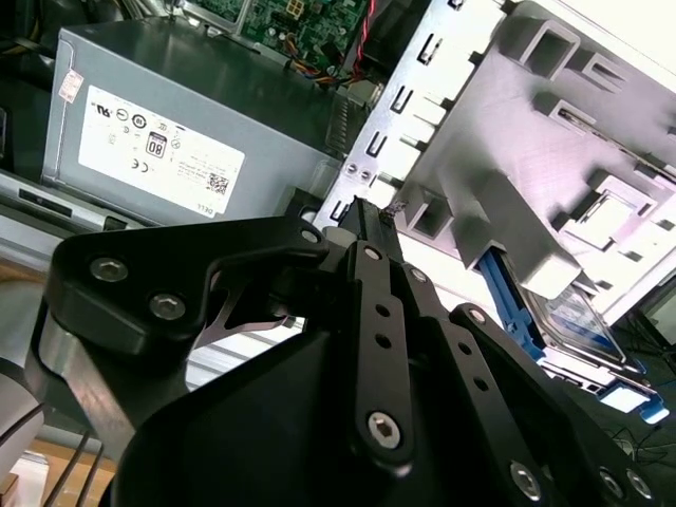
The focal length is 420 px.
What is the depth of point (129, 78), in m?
0.19
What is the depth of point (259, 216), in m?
0.22
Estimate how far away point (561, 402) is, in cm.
9.4
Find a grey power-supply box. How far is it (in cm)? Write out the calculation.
Pixel: (180, 127)
Endpoints: (51, 107), (324, 140)
Apparent size = √((324 - 51)² + (140 - 107)²) = 275 px
Real size ≈ 13.2 cm
Distance from the camera = focal length · real size / apparent size = 420 · 13.2 / 275 = 20.2 cm
